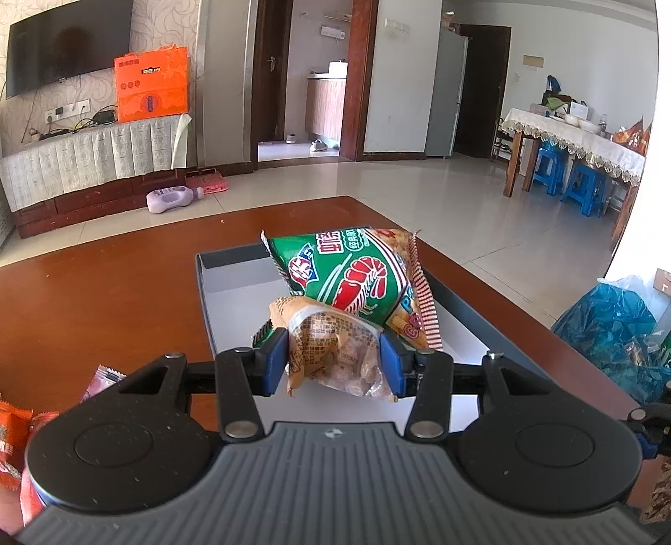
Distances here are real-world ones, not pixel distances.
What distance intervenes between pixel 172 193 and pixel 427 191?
1.696 metres

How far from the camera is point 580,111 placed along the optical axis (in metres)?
2.471

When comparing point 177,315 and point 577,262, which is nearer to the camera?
point 177,315

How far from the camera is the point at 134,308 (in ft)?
0.776

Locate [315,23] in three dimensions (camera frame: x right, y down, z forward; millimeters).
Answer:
(-241, -2871, 2924)

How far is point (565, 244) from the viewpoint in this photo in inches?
65.32

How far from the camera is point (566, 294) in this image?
3.805 feet

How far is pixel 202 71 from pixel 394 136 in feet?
6.183

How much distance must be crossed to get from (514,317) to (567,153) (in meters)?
3.752

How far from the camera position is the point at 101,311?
22.4 centimetres

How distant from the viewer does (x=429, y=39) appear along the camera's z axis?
95.35 inches

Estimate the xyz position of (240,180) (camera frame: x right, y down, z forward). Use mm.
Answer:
(-657, -567, 2042)

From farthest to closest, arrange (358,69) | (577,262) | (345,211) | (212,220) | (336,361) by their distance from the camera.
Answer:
(358,69) → (577,262) → (345,211) → (212,220) → (336,361)

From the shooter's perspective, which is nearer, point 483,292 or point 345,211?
point 483,292

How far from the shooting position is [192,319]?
9.29 inches

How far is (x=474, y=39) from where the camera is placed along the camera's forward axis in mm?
3490

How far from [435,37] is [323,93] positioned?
4.598 ft

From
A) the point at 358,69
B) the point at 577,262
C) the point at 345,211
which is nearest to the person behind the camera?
the point at 345,211

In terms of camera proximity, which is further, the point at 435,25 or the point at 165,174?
the point at 435,25

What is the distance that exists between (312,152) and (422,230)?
1.808m

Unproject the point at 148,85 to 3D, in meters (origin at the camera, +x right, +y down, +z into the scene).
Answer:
(-0.990, -0.938, 1.225)

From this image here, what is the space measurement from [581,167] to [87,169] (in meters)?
4.122

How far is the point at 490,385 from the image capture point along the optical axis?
0.074 m
